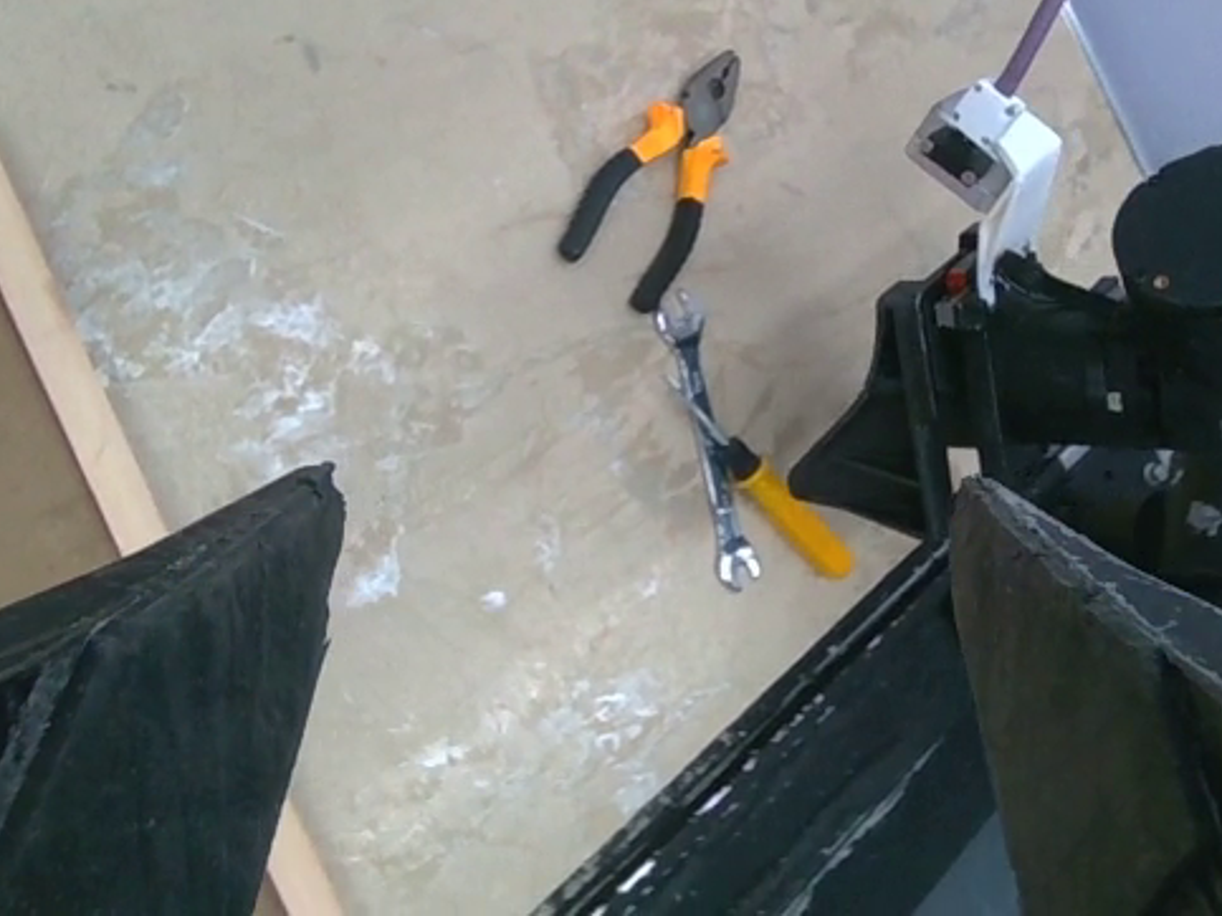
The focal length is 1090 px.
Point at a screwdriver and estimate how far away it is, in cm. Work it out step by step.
Pixel: (795, 522)
Opposite edges: (693, 419), (847, 572)
Apparent size = √((847 - 693)² + (572 - 419)²) = 217 px
Actual size ≈ 10.3 cm
Distance = focal length × actual size / apparent size = 1090 × 10.3 / 217 = 51.7 cm
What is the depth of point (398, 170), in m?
0.441
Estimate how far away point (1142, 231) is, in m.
0.326
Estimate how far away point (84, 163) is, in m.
0.378
